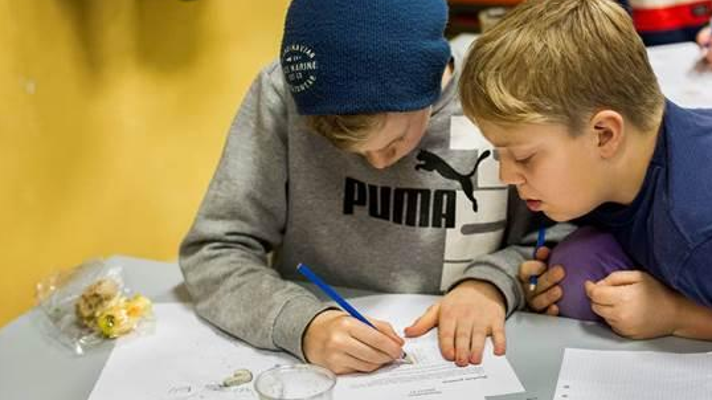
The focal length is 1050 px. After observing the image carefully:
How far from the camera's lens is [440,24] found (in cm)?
134

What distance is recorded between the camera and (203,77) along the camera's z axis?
2985 millimetres

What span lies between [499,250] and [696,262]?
363 mm

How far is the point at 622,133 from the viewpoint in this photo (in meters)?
1.27

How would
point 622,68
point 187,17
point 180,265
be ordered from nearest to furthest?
1. point 622,68
2. point 180,265
3. point 187,17

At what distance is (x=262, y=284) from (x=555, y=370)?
1.38ft

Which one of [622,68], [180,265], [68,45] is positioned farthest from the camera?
[68,45]

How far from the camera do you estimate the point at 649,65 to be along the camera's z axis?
1287 millimetres

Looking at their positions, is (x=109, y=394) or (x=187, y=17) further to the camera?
(x=187, y=17)

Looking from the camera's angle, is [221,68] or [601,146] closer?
[601,146]

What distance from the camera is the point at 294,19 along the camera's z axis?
133 centimetres

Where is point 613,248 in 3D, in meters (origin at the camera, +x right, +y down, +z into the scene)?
(0.35, 0.07, 1.40)

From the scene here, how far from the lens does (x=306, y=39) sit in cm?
130

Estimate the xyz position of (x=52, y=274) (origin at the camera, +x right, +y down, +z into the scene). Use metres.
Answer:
(-0.44, 0.11, 1.56)

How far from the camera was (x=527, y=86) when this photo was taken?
123 cm

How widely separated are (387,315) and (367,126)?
0.27 m

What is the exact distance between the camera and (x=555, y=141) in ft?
4.10

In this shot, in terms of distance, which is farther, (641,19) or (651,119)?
(641,19)

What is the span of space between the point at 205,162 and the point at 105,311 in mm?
1648

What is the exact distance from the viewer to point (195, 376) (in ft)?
4.32

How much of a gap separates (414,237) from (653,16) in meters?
1.47

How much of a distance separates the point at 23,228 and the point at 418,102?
1.28 meters

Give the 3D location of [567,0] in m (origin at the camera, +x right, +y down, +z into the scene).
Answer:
(0.26, -0.25, 1.28)
